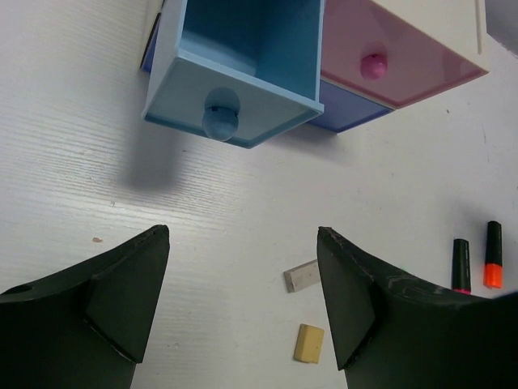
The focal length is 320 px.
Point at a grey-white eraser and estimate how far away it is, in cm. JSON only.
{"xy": [300, 275], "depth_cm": 31.2}
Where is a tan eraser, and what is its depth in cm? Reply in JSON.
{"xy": [308, 343], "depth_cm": 30.5}
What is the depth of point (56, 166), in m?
0.232
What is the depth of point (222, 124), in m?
0.165
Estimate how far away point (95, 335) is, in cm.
8.4
